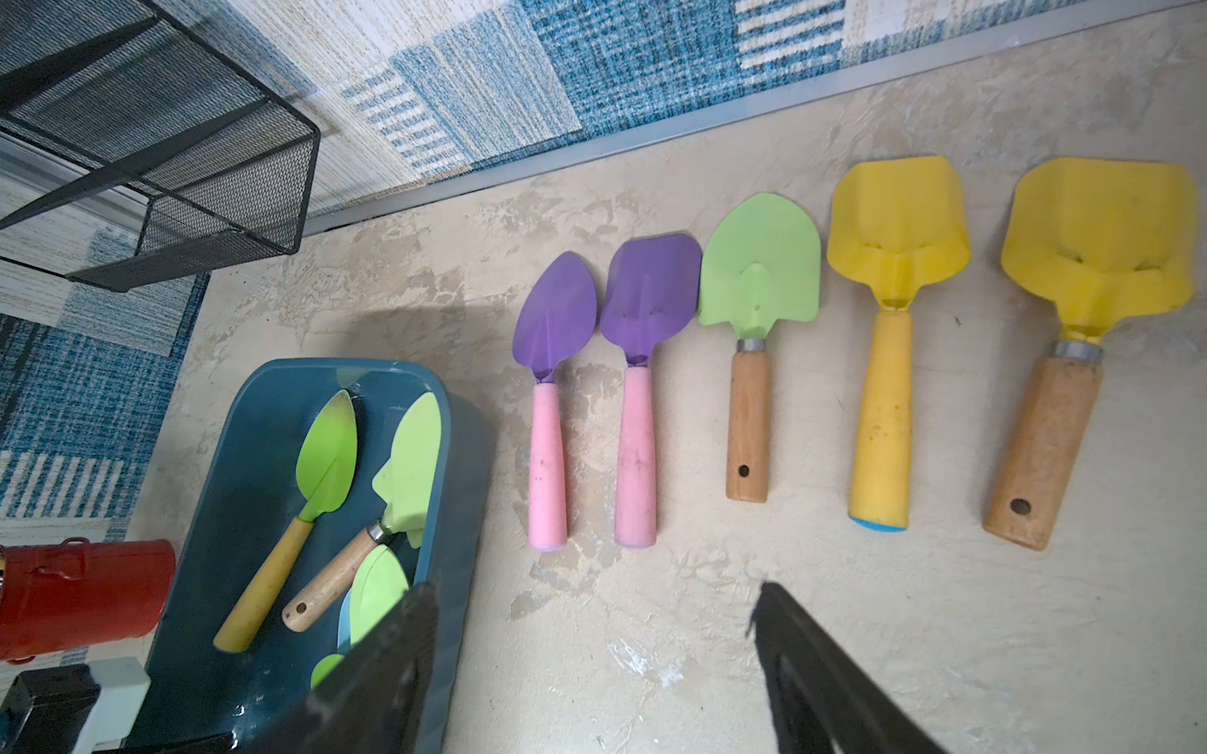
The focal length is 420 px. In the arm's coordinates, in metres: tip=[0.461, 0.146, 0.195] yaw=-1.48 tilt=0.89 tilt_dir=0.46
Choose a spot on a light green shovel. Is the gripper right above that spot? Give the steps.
Light green shovel: at (760, 273)
Spot straight below the gripper: (720, 571)
Gap right in the picture ≈ 0.043 m
Gap up in the picture ≈ 0.162 m
Picture right, in the arm's axes = (cos(yaw), sin(yaw)) = (cos(-1.48), sin(-1.48)) = (0.091, -0.996)
Picture up, in the arm's axes = (-sin(yaw), cos(yaw)) = (0.996, 0.091)
Move = gap right × picture right + gap up × picture up = 0.043 × (0.091, -0.996) + 0.162 × (0.996, 0.091) = (0.165, -0.028) m
Goal = tip + move = (0.461, 0.146) + (0.165, -0.028) = (0.626, 0.118) m
Length of the move = √(0.165² + (-0.028)²) = 0.167 m
Lined up (within 0.02 m)? 0.167 ≥ 0.02, so no
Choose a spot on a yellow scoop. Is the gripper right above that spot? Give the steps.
Yellow scoop: at (1070, 257)
Spot straight below the gripper: (720, 571)
Gap right in the picture ≈ 0.176 m
Gap up in the picture ≈ 0.133 m
Picture right, in the arm's axes = (cos(yaw), sin(yaw)) = (cos(-1.48), sin(-1.48)) = (0.091, -0.996)
Picture up, in the arm's axes = (-sin(yaw), cos(yaw)) = (0.996, 0.091)
Move = gap right × picture right + gap up × picture up = 0.176 × (0.091, -0.996) + 0.133 × (0.996, 0.091) = (0.148, -0.163) m
Goal = tip + move = (0.461, 0.146) + (0.148, -0.163) = (0.609, -0.017) m
Length of the move = √(0.148² + (-0.163)²) = 0.220 m
Lined up (within 0.02 m)? 0.220 ≥ 0.02, so no
